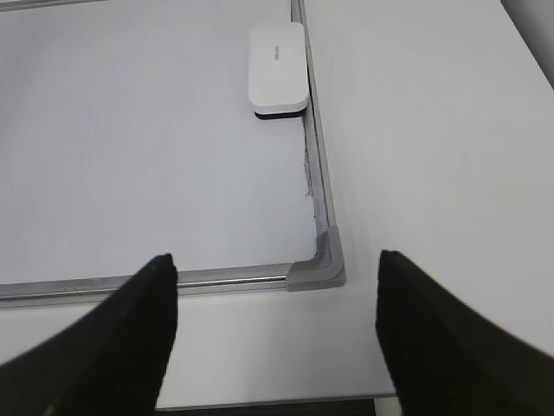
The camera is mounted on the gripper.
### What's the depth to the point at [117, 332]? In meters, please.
0.081 m

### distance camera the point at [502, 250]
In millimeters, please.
340 mm

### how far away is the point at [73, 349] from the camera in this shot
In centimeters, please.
7.4 cm

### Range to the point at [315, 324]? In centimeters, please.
31.8 cm

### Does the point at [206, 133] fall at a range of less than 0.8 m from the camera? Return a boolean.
True

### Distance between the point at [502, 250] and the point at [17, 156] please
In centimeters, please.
45.8 cm

